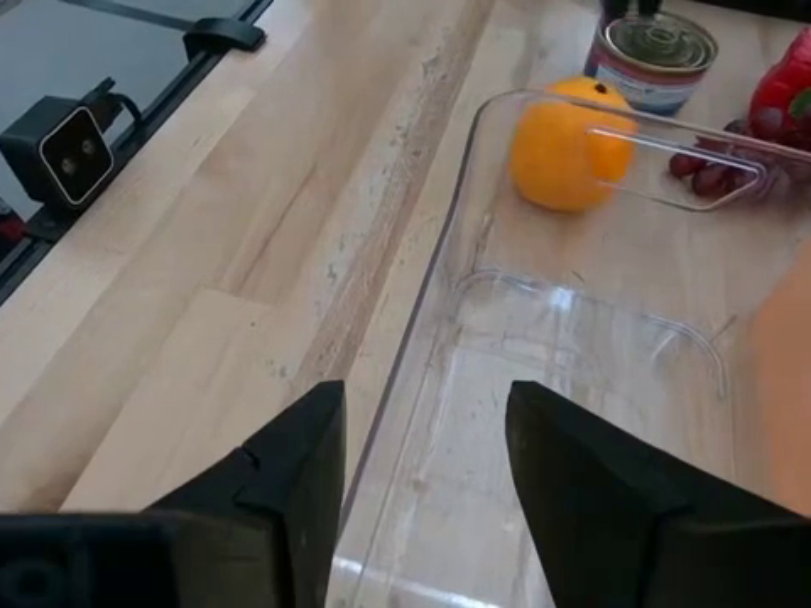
Suppose the orange located at (565, 157) gets bumped leftward in the photo. Does that move it toward the centre?
A) no B) yes

B

To spot the can located at (651, 58) near the end of an edge-to-edge sweep of the photo, should the sweep begin at the left or right edge?
A) left B) right

A

